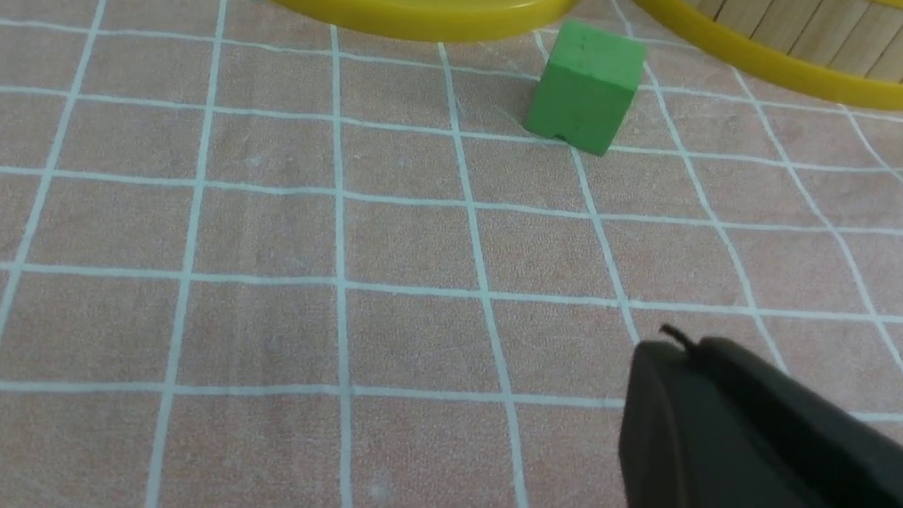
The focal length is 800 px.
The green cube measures 3 cm across.
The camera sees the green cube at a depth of 30 cm.
